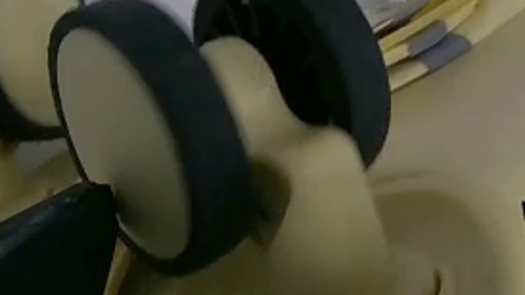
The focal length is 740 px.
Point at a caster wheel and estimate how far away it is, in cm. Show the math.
Location: (163, 125)
Edge pixels: (92, 4), (212, 261)
Span in the image = sqrt((212 - 92)**2 + (261 - 4)**2) = 284 px
Actual span ~ 5.0 cm
Depth = focal length * actual span / span in the image = 740 * 5.0 / 284 = 13.0 cm
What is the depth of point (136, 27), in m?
0.128
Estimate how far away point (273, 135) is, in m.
0.138
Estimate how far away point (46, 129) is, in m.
0.212
